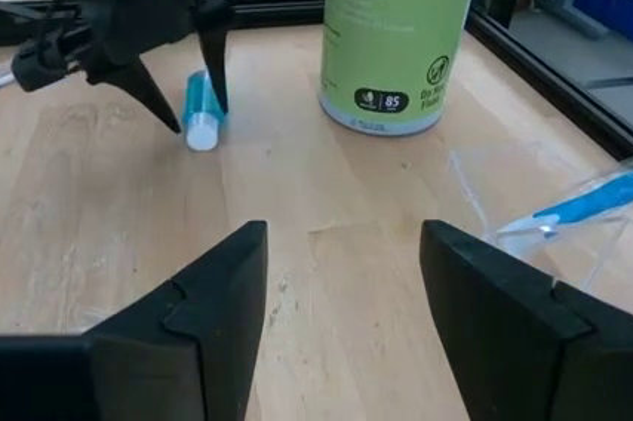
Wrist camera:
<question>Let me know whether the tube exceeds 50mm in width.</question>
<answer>no</answer>
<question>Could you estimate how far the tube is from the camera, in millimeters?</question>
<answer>368mm</answer>
